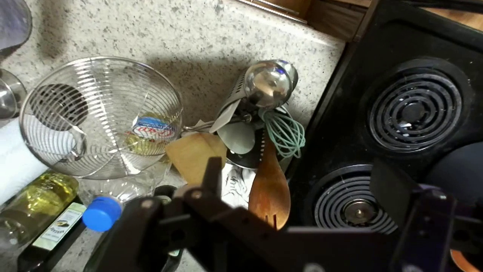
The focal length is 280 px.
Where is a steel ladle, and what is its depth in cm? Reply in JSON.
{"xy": [269, 82], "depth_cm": 31.9}
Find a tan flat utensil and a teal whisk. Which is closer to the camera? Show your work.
Tan flat utensil: at (196, 155), depth ≈ 32.9 cm
Teal whisk: at (285, 130), depth ≈ 36.3 cm
Depths: 32.9 < 36.3
Closer to the camera: tan flat utensil
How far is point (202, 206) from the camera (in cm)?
10.8
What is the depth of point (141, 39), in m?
0.527
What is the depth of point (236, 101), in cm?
36.9
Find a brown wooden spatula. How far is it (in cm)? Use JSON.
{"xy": [269, 184], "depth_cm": 38.0}
